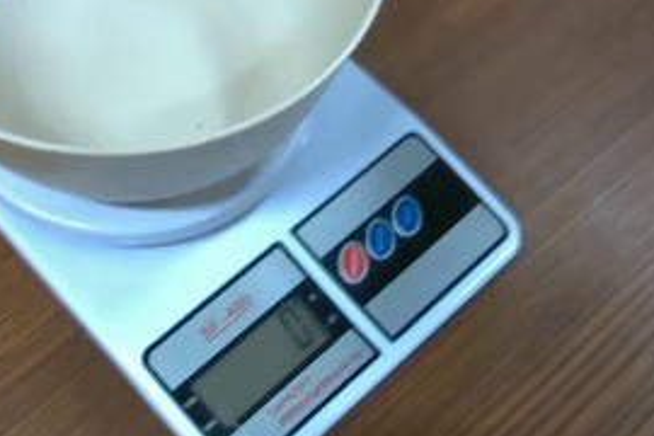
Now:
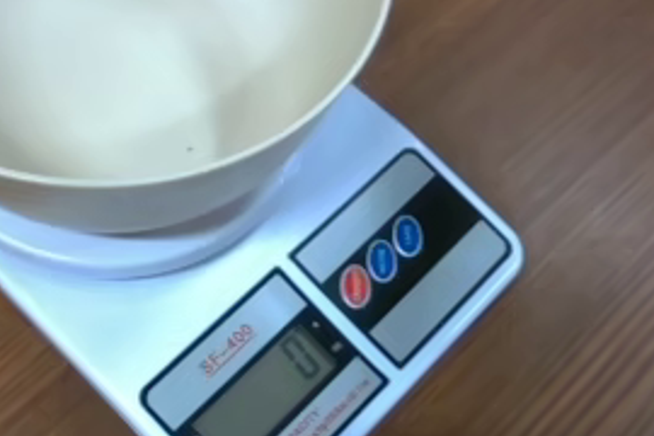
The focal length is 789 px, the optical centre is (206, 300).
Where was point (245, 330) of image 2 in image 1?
[245, 299]
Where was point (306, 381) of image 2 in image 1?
[300, 350]
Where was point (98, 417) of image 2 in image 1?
[104, 376]
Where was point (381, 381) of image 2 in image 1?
[373, 353]
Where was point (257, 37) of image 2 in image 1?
[269, 22]
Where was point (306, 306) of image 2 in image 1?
[304, 279]
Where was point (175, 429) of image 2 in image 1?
[174, 389]
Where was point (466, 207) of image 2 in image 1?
[465, 190]
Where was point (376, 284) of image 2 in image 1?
[373, 261]
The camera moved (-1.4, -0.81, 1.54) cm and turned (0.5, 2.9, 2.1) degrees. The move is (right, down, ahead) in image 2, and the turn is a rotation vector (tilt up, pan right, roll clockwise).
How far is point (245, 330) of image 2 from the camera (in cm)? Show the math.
Match in image 1: (245, 299)
Lens distortion: small
With the camera's turn undone = (245, 299) rotated by (-0.5, -2.9, -2.1) degrees = (205, 305)
Parallax in x = 205 - 245 = -40 px
Pixels from centre = 205 - 206 = -1 px
Depth = (focal length × move right - pixels from centre × move ahead) / parallax = (789 × (-1.4) - (-1) × 1.54) / (-40) = (-1104.6 - (-1.54)) / (-40) = -1103.06 / (-40) = 27.6 cm
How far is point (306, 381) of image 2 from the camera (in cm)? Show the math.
Match in image 1: (300, 350)
Lens distortion: small
With the camera's turn undone = (300, 350) rotated by (-0.5, -2.9, -2.1) degrees = (262, 354)
Parallax in x = 262 - 306 = -44 px
Pixels from centre = 262 - 206 = 56 px
Depth = (focal length × move right - pixels from centre × move ahead) / parallax = (789 × (-1.4) - 56 × 1.54) / (-44) = (-1104.6 - 86.24) / (-44) = -1190.84 / (-44) = 27.1 cm
